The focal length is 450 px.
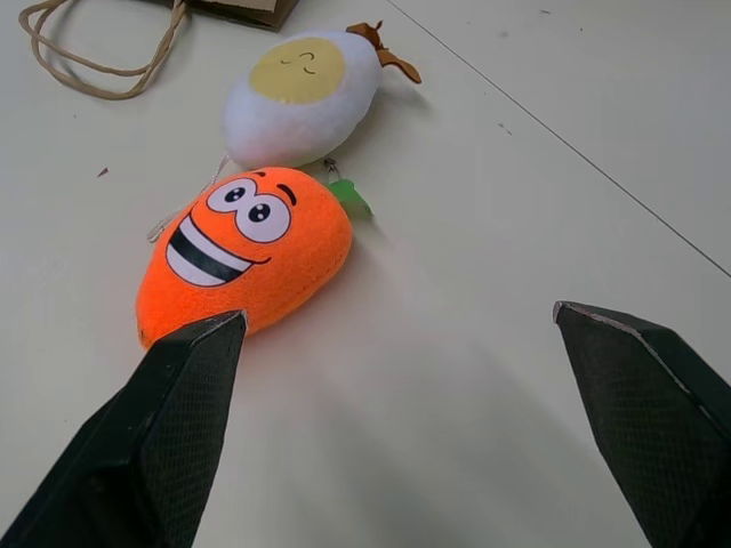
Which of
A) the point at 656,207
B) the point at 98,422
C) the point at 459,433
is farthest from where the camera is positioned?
the point at 656,207

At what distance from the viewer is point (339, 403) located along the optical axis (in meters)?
0.183

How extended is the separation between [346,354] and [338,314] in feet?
0.063

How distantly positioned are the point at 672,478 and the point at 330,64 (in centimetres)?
21.7

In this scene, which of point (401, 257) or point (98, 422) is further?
point (401, 257)

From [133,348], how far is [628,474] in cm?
19.0

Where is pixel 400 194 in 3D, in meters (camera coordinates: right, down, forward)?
(0.021, -0.042, 0.237)

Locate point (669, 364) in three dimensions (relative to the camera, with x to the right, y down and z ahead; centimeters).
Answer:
(4.7, 1.4, 6.8)

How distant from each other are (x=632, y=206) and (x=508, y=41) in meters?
0.143

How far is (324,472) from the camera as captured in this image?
16.8 centimetres

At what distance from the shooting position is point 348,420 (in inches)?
7.06

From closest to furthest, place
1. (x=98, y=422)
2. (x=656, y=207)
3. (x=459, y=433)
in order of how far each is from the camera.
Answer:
(x=98, y=422), (x=459, y=433), (x=656, y=207)

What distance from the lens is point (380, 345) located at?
197mm

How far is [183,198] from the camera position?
238mm

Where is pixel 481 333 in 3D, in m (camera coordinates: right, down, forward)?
(0.053, 0.026, 0.199)

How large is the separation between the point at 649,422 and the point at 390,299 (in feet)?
0.463

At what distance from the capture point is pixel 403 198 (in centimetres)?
23.6

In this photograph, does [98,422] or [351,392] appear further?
[351,392]

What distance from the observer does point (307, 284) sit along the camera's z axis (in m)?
0.184

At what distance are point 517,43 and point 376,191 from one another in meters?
0.163

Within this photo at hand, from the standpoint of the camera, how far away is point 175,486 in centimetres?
6.6

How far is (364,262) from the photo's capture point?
217 mm

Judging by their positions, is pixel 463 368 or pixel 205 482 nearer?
pixel 205 482
